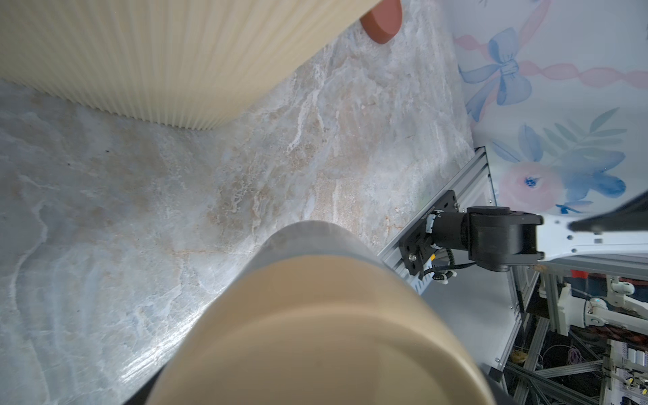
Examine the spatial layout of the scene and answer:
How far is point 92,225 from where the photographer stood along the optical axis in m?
0.176

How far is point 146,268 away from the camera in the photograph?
195 millimetres

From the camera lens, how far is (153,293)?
198mm

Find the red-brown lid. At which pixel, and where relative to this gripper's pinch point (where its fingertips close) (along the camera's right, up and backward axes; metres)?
(382, 18), offset (0.092, 0.307, -0.234)

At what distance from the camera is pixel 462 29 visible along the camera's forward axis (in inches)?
19.93

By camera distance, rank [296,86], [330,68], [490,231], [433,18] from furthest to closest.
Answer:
[433,18] > [490,231] > [330,68] > [296,86]

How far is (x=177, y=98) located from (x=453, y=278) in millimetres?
548

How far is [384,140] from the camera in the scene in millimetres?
361

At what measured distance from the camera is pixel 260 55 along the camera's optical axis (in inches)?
3.90

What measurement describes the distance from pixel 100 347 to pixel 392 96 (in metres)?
0.447

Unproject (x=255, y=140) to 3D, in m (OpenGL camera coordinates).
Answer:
(-0.069, 0.067, -0.247)

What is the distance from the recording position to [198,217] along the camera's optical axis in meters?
0.217

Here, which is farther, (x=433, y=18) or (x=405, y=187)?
(x=433, y=18)

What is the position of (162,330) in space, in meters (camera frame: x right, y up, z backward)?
(-0.140, -0.104, -0.202)

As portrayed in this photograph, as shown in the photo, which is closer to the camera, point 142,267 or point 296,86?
point 142,267

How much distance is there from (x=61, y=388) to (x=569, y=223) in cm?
55.5

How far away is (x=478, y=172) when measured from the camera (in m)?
0.546

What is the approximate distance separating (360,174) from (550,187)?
50.2 centimetres
